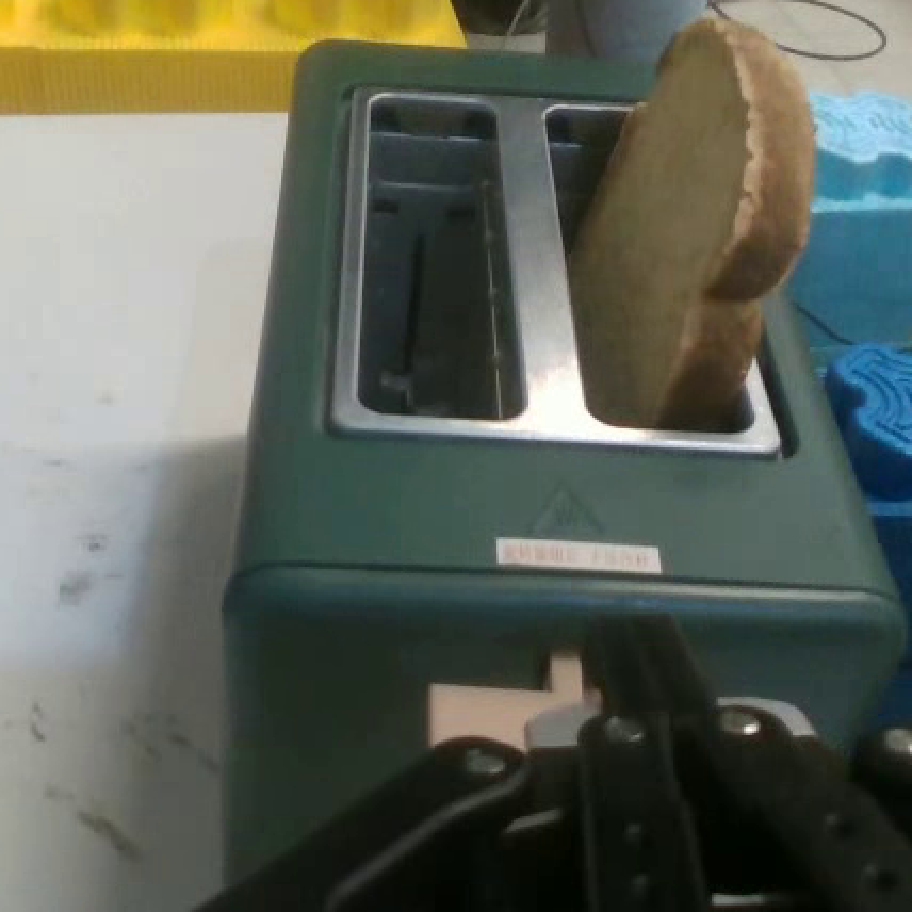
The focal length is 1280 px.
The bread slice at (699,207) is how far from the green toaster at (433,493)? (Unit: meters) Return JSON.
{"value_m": 0.088}
